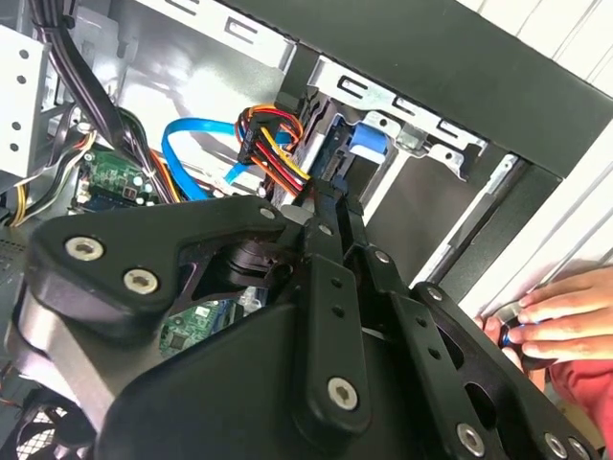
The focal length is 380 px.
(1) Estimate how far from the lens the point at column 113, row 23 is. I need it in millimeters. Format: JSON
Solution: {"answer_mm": 232}
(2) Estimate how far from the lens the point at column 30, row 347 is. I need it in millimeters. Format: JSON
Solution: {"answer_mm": 73}
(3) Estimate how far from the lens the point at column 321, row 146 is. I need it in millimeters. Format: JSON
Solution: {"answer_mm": 186}
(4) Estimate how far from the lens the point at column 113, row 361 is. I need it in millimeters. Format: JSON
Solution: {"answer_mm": 63}
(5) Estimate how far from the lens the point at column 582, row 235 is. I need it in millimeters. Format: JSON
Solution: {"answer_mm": 400}
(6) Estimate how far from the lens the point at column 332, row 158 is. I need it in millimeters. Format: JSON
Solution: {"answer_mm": 185}
